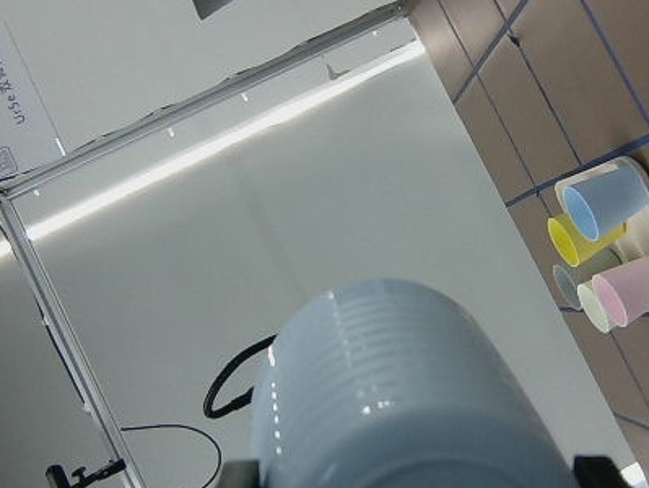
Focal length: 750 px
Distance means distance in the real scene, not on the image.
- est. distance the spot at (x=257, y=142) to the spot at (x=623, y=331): 1.71 m
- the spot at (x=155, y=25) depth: 2.75 m
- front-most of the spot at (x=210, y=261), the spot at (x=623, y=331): The spot at (x=623, y=331)
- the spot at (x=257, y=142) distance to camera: 2.70 m
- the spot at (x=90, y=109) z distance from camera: 2.71 m
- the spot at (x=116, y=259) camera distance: 2.67 m
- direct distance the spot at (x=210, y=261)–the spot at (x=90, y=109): 0.69 m
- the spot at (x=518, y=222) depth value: 1.53 m
